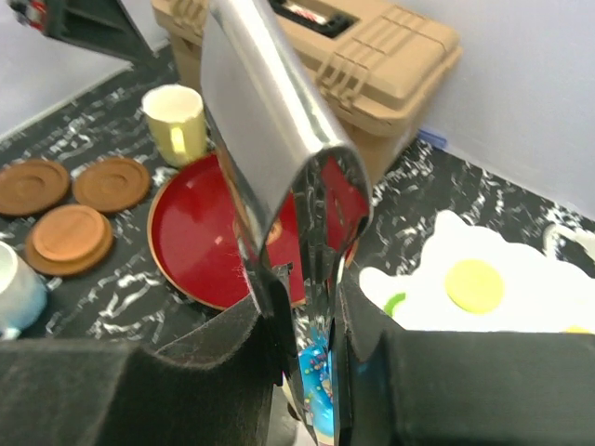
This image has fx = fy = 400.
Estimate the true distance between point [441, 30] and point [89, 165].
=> 58.6 centimeters.
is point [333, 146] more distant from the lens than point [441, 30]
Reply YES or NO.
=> NO.
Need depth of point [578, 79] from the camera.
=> 56.4 centimeters.
